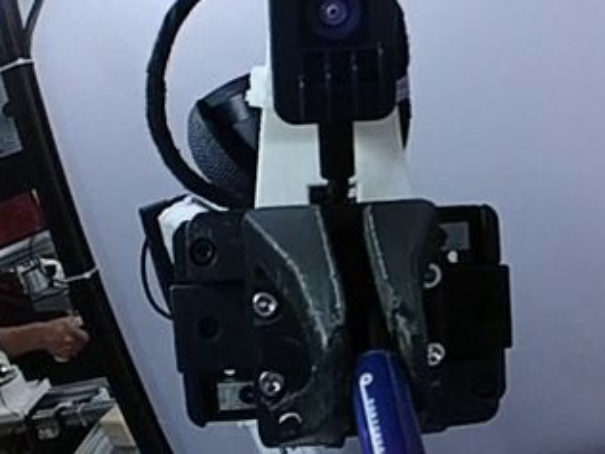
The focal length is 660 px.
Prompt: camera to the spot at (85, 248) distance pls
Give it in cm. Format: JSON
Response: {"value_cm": 74.3}

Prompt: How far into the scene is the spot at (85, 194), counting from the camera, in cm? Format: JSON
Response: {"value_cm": 73.3}

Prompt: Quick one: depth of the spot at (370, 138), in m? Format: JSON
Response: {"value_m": 0.205}

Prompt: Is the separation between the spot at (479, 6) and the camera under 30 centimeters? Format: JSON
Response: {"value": false}

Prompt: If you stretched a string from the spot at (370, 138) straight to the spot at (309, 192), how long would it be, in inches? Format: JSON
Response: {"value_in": 1.0}

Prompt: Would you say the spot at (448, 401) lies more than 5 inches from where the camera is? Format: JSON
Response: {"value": true}

